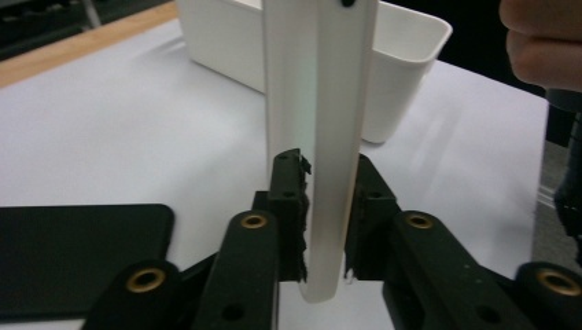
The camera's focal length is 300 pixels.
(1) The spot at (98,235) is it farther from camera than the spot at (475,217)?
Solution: no
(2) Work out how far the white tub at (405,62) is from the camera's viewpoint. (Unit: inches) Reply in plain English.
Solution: Looks like 8.6 inches.
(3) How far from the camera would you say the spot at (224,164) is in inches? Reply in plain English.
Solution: Close to 10.4 inches.
